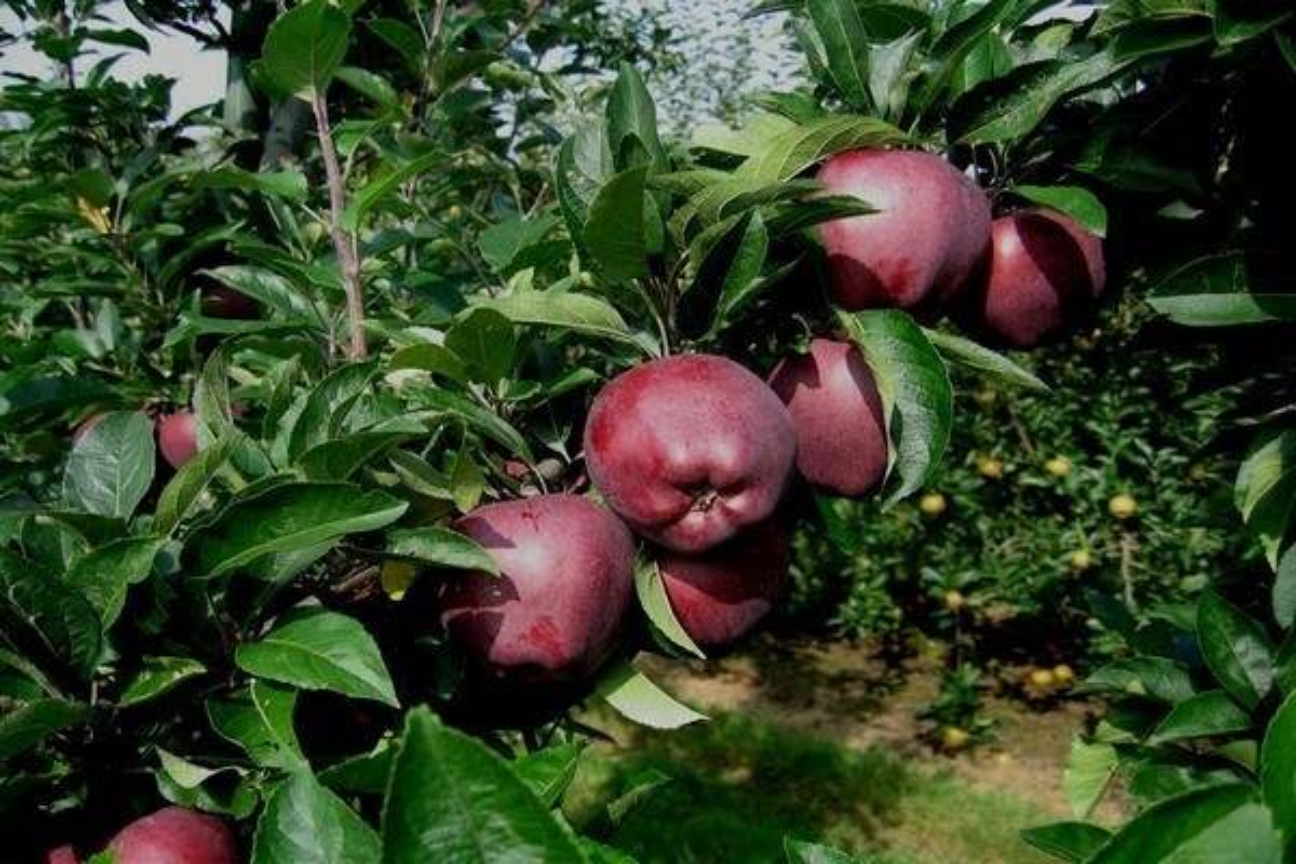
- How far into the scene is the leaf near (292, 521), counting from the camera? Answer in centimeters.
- 62.1 centimeters.
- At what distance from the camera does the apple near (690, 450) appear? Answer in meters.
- 0.657 meters.
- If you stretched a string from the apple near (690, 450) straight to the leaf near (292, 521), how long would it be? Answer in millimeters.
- 149 millimeters.
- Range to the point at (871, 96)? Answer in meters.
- 0.748 meters.
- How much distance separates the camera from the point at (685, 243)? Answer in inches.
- 27.4 inches.
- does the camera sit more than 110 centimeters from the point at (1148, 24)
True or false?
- False.
